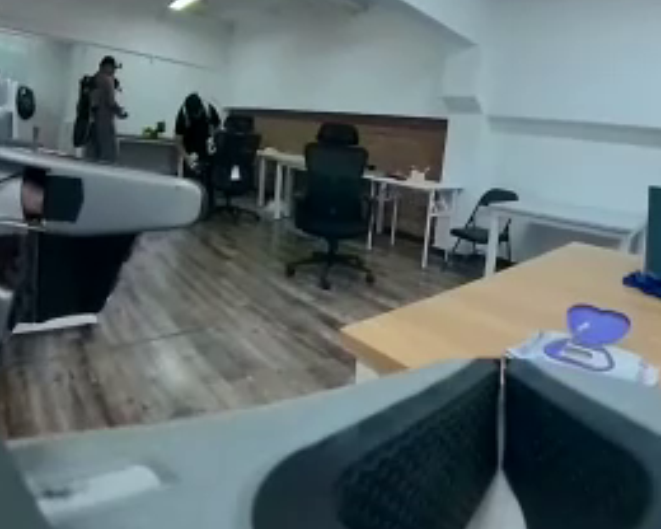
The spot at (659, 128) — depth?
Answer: Approx. 6.5 ft.
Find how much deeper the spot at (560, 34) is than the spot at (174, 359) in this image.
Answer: Approx. 1.6 ft.
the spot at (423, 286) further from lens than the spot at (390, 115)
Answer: No.
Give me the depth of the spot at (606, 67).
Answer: Approx. 7.2 ft.
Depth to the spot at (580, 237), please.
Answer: Approx. 9.1 ft.
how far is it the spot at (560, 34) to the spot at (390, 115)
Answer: Approx. 6.9 ft.
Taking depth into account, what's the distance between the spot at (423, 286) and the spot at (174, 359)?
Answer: Approx. 5.8 ft.
